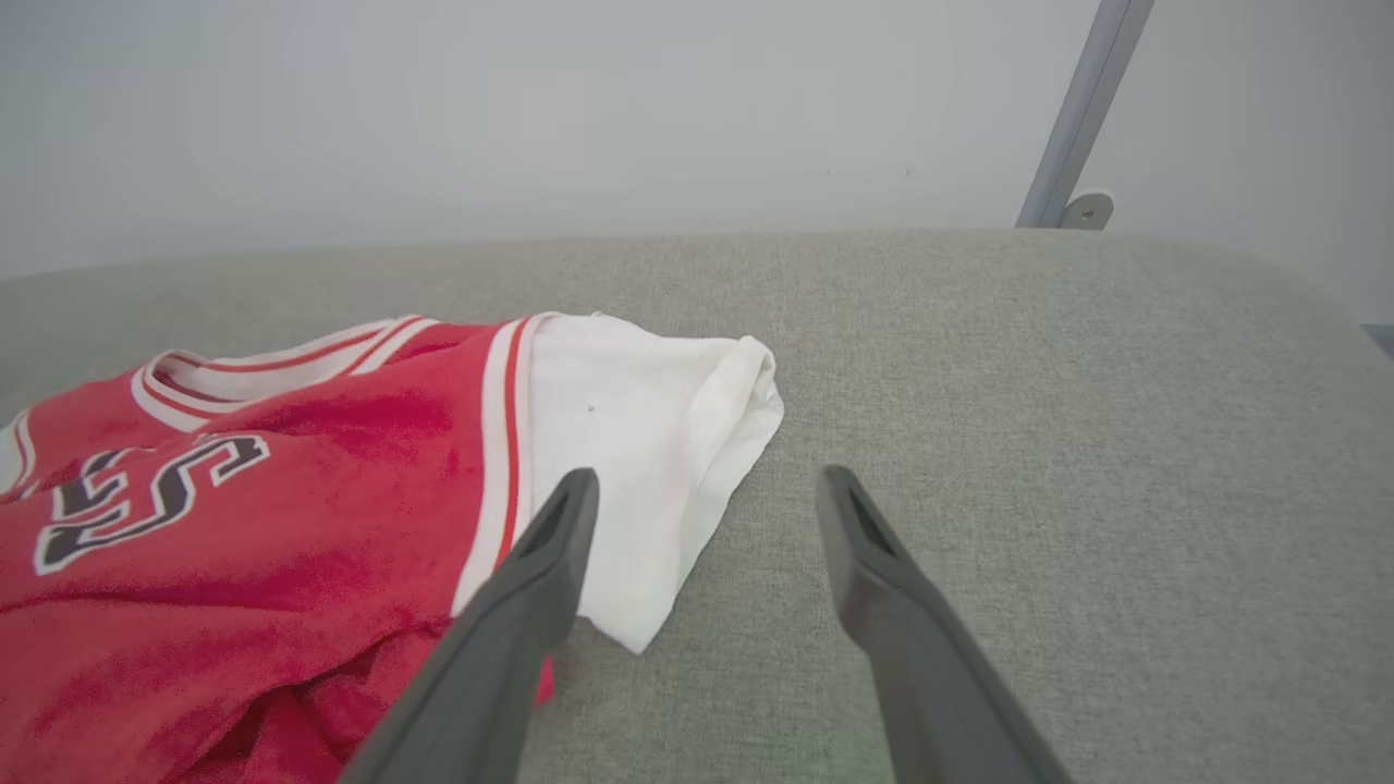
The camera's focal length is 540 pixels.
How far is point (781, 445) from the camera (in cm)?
22.6
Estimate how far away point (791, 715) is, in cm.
16.9
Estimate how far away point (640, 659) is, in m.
0.182
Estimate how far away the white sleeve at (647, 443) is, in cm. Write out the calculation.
Real size: about 11.7 cm
Edge pixels: (619, 641), (663, 337)
Size in the image = sqrt((663 - 619)^2 + (641 - 337)^2) = 307 px
Depth = focal length * real size / size in the image = 540 * 11.7 / 307 = 20.6 cm
